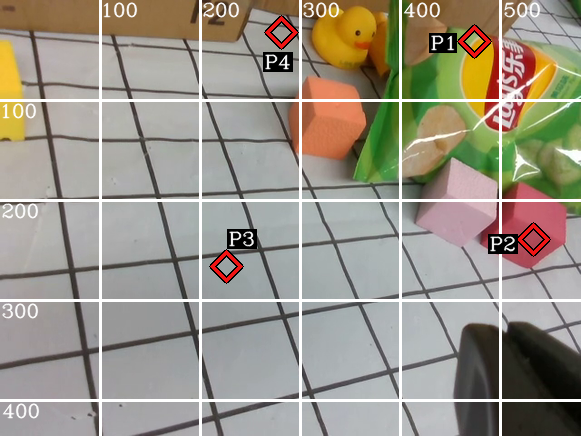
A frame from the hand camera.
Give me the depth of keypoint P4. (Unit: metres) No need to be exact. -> 0.43 metres
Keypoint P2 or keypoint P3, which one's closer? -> keypoint P3
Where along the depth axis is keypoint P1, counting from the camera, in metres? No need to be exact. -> 0.34 metres
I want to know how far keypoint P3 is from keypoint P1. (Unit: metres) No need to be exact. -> 0.21 metres
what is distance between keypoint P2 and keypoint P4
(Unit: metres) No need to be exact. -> 0.24 metres
